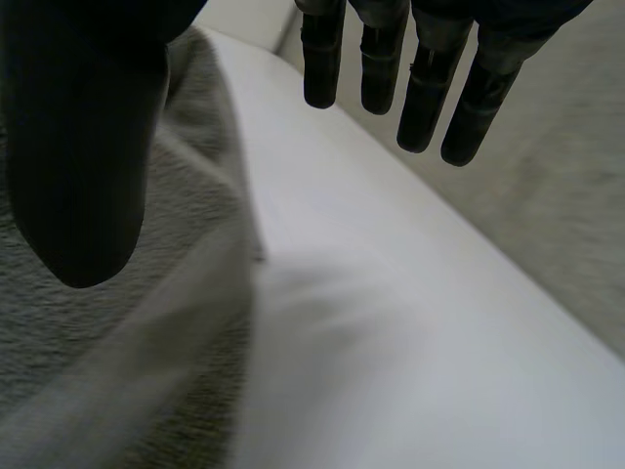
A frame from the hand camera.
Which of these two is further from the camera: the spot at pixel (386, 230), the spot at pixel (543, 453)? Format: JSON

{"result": "spot at pixel (386, 230)"}

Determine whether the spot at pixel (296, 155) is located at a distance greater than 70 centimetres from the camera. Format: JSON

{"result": false}

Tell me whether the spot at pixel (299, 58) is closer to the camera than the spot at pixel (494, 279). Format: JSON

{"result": false}

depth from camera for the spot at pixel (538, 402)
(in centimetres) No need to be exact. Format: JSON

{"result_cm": 30}

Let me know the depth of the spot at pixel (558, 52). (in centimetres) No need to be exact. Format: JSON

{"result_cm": 48}

